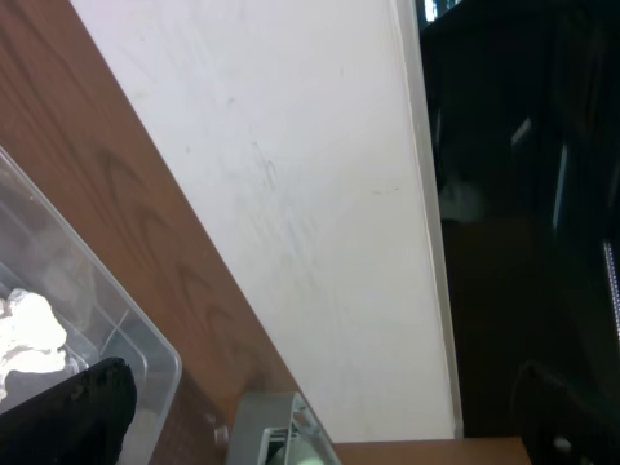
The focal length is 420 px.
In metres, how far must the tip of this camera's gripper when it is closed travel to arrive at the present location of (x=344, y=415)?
1.130

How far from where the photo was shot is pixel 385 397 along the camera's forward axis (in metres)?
1.047

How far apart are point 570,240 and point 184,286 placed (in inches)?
24.87

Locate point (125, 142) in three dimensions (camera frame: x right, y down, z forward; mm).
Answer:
(-241, -118, 555)

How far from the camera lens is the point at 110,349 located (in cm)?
42.1

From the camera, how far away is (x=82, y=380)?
3.19 inches

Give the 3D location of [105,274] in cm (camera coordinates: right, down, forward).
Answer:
(-16.2, 3.3, 33.6)

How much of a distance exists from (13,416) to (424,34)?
0.537 m

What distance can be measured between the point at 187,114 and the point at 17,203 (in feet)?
1.049

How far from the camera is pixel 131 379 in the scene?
9.7 cm

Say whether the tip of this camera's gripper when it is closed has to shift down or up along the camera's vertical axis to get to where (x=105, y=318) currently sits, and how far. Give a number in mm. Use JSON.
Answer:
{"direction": "down", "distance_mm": 43}

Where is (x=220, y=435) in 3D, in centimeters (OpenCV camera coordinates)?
(-13.9, 31.6, 65.1)

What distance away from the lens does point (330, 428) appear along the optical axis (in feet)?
3.882

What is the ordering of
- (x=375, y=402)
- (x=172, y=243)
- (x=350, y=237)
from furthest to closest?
1. (x=375, y=402)
2. (x=350, y=237)
3. (x=172, y=243)

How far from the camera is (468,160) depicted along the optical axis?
1.981 feet

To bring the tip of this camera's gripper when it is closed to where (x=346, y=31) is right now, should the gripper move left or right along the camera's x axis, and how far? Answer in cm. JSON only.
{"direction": "right", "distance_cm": 4.2}

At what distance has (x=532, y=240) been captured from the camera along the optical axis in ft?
2.279

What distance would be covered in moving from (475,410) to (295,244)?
2.353 ft

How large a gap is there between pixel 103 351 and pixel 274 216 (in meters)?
0.332

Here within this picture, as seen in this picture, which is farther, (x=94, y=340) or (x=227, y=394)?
(x=227, y=394)

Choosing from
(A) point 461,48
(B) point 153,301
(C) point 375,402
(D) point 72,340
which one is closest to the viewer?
(D) point 72,340

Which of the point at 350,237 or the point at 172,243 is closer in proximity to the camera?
the point at 172,243

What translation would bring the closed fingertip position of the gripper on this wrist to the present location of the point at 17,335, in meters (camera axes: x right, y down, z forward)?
(-0.232, 0.047, 0.239)

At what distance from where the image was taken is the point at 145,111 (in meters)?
0.581

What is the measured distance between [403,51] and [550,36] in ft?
0.577

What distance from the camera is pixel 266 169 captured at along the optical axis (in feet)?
2.063

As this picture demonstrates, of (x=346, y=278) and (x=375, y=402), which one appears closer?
(x=346, y=278)
